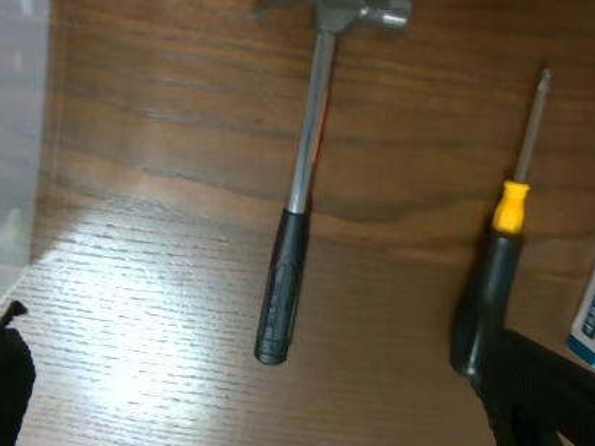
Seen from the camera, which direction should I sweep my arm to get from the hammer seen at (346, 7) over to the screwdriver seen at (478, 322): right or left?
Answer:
right
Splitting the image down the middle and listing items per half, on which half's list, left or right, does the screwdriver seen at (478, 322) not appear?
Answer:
left
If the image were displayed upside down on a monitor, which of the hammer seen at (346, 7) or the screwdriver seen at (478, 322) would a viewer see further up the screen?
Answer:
the screwdriver
